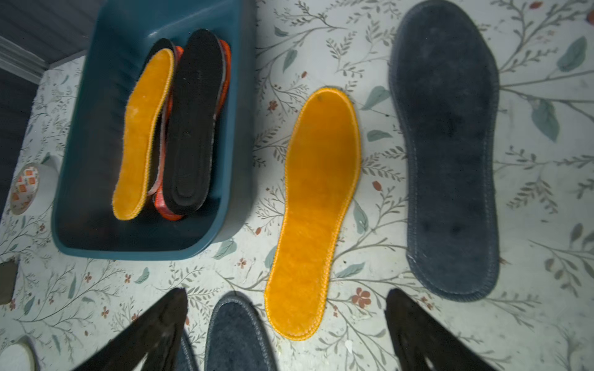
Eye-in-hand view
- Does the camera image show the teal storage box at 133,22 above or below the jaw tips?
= Above.
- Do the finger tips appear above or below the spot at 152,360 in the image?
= Above.
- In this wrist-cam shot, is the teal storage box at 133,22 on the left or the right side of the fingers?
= left
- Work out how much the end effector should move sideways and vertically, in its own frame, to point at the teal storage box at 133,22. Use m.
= left 0.247 and up 0.152
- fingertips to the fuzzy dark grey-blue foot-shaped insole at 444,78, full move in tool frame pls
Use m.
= right 0.145, up 0.082 and forward 0.153
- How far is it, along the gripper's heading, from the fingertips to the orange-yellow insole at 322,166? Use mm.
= 138
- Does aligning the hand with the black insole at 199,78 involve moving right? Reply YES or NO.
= NO.
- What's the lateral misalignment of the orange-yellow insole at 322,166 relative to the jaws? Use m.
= right 0.035
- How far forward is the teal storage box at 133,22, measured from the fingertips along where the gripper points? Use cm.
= 33.3
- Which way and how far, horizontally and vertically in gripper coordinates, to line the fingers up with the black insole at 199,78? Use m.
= left 0.120 and up 0.080
